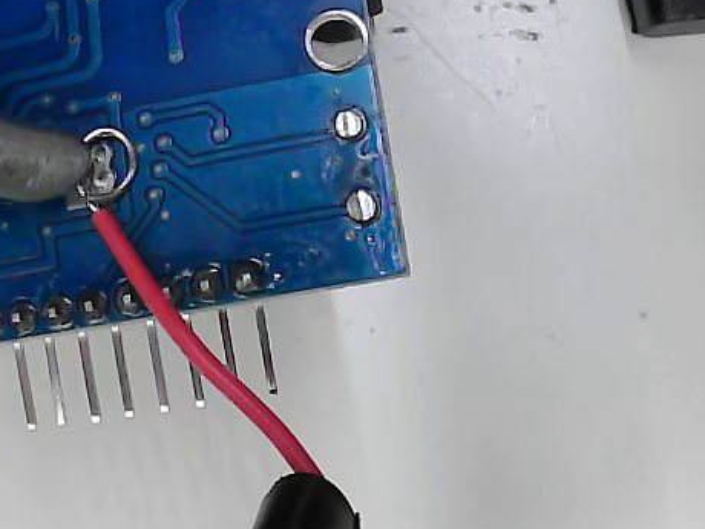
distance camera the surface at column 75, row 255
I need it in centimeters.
13.5 cm.
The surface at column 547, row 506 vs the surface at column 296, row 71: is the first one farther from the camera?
Yes.
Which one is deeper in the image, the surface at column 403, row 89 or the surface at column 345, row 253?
The surface at column 403, row 89.
